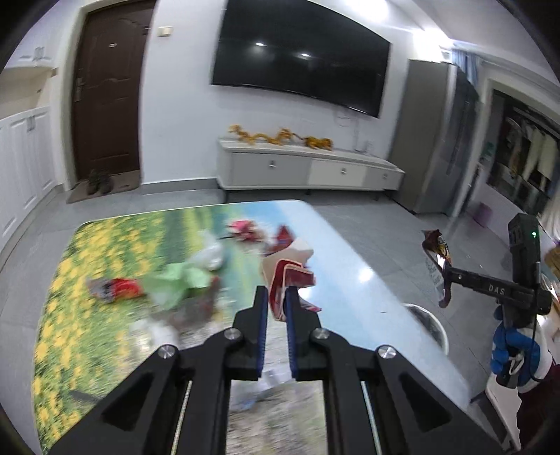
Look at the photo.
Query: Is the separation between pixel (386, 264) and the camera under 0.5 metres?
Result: nope
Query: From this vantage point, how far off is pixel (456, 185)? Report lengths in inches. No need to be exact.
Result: 79 inches
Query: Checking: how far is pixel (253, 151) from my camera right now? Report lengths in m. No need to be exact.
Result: 1.29 metres
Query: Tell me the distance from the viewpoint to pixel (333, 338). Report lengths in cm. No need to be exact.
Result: 8 centimetres
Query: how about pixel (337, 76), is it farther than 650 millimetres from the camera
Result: yep
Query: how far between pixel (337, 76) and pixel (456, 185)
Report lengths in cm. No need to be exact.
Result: 204 centimetres
